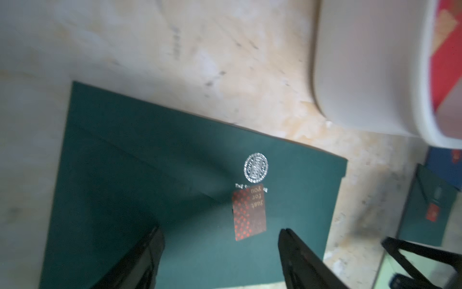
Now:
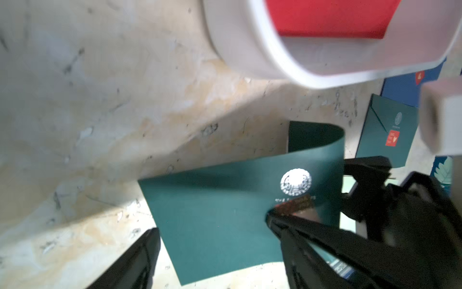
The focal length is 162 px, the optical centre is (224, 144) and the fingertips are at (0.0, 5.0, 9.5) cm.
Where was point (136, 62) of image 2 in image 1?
[256, 90]
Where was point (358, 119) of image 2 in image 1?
[405, 185]
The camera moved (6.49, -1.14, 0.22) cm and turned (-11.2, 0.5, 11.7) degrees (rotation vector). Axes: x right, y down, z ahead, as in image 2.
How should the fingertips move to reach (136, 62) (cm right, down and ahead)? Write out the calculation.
In image 1: (256, 90)
Lens distortion: small
Corrected for the turn = (256, 90) rotated by (11.2, -0.5, -11.7) degrees = (241, 46)
Parallax in x = 241 - 136 = 105 px
Pixels from centre = 241 - 224 = 17 px
Depth = (focal length * move right - pixels from centre * move ahead) / parallax = (162 * 6.49 - 17 * 0.22) / 105 = (1051.38 - 3.74) / 105 = 1047.64 / 105 = 10.0 cm
Right of the camera ≈ -5.4 cm
Down from the camera ≈ -4.8 cm
Offset = (right, down, depth) - fingertips = (-5.4, -4.8, 10.0) - (0.0, 5.0, 9.5) = (-5.4, -9.8, 0.5) cm
Would the fingertips close on that exact spot? no
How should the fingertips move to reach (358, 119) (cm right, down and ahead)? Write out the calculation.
In image 1: (405, 185)
Lens distortion: small
Corrected for the turn = (405, 185) rotated by (11.2, -0.5, -11.7) degrees = (402, 116)
Parallax in x = 402 - 358 = 44 px
Pixels from centre = 402 - 224 = 178 px
Depth = (focal length * move right - pixels from centre * move ahead) / parallax = (162 * 6.49 - 178 * 0.22) / 44 = (1051.38 - 39.16) / 44 = 1012.22 / 44 = 23.0 cm
Right of the camera ≈ 19.2 cm
Down from the camera ≈ -3.4 cm
Offset = (right, down, depth) - fingertips = (19.2, -3.4, 23.0) - (0.0, 5.0, 9.5) = (19.2, -8.4, 13.5) cm
Would the fingertips close on that exact spot? no
